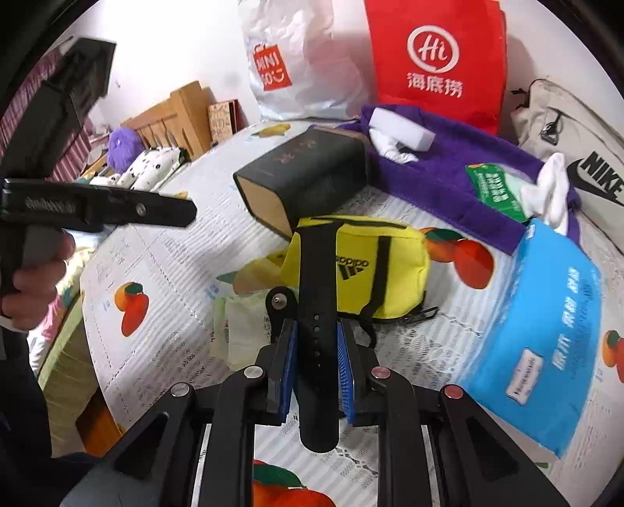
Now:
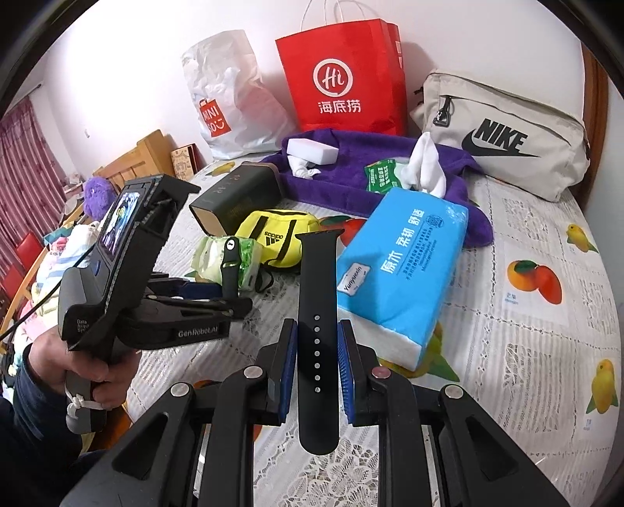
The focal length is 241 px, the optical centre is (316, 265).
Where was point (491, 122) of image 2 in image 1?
[599, 157]
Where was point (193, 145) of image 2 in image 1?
[235, 101]
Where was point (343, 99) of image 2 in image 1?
[441, 77]
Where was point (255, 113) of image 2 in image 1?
[327, 69]
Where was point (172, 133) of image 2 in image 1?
[212, 86]
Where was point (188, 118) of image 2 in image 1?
[233, 70]
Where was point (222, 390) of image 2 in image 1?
on the gripper
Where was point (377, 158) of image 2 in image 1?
[478, 159]
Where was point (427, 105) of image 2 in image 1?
[533, 113]
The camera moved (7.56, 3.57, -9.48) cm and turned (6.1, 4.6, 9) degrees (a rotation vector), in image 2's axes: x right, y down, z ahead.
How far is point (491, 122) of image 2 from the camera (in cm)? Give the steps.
Match in image 1: (599, 157)
Lens distortion: too large to triangulate
Estimated depth ≈ 26.3 cm
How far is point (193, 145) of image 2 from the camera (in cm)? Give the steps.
Match in image 1: (235, 101)
Lens distortion: too large to triangulate
Estimated depth ≈ 80.1 cm
